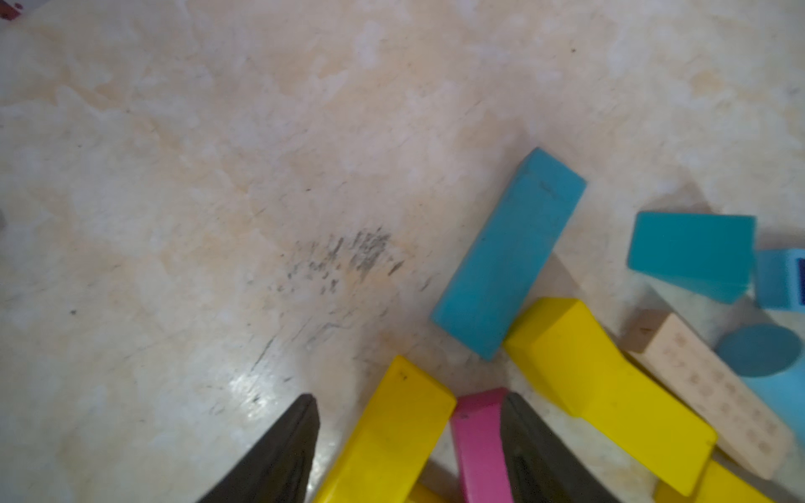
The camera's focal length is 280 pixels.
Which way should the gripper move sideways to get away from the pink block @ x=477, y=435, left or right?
left
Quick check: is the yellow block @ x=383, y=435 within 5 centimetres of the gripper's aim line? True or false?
true
